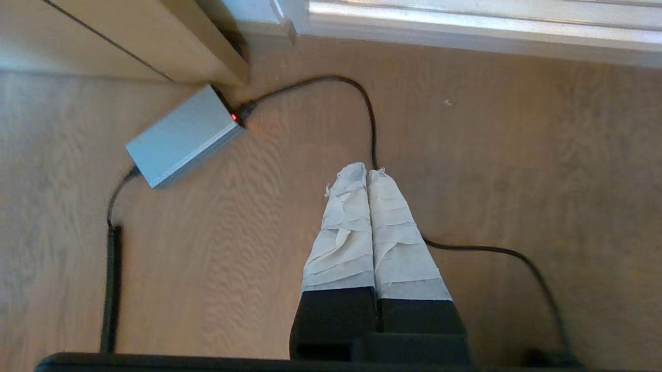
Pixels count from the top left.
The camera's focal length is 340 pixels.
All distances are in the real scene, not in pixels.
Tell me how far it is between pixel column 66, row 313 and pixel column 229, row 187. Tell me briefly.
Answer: My estimate is 46.2 cm.
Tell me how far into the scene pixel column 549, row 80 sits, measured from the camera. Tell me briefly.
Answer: 67.8 cm or so.
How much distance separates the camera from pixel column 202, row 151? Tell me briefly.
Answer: Looks like 67.6 cm.
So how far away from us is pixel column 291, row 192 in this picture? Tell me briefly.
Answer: Around 70.9 cm.
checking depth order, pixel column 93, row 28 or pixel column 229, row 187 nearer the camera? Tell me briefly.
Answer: That would be pixel column 93, row 28.
